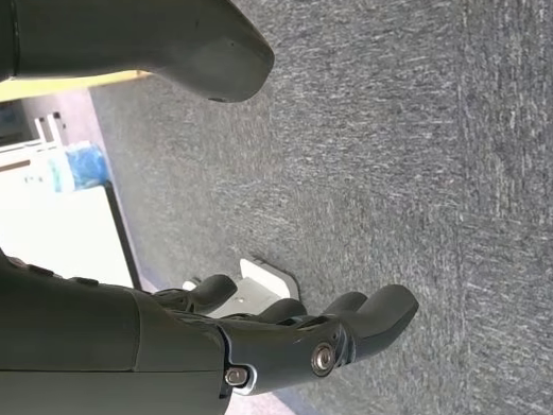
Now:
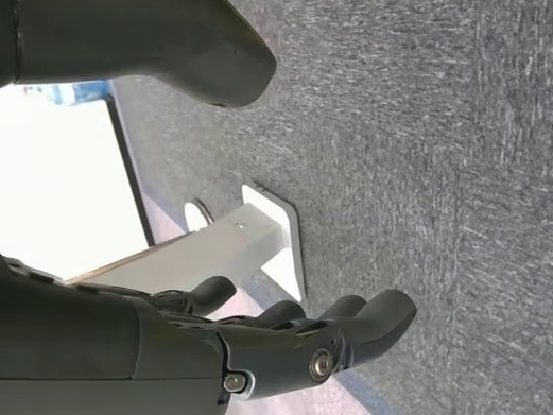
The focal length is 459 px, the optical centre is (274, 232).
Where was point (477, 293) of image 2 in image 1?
[489, 352]
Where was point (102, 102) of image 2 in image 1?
[101, 188]
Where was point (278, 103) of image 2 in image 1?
[272, 176]
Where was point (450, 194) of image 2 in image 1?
[450, 251]
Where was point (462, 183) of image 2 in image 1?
[460, 238]
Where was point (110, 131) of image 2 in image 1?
[109, 216]
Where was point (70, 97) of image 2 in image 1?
[70, 185]
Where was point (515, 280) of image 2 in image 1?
[527, 335]
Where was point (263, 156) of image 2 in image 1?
[260, 229]
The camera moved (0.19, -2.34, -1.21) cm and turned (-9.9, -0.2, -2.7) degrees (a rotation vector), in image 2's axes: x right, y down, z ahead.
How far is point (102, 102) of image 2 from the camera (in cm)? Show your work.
In image 1: (101, 188)
Lens distortion: small
With the camera's turn undone = (101, 188) rotated by (9.9, 0.2, 2.7) degrees = (101, 97)
Shift in y = 97 - 102 = -5 px, too small to triangulate
Depth by eye ~ 337.3 cm
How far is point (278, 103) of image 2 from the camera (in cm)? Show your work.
In image 1: (272, 176)
Lens distortion: small
With the camera's turn undone = (272, 176) rotated by (9.9, 0.2, 2.7) degrees = (278, 93)
Shift in y = 93 - 103 = -10 px
Pixels from centre = 93 - 232 = -139 px
Depth = (focal length * move down - pixels from centre * move ahead) / shift = (459 * (-2.34) - (-139) * (-1.21)) / (-10) = (-1074.06 - 168.19) / (-10) = -1242.25 / (-10) = 124.2 cm
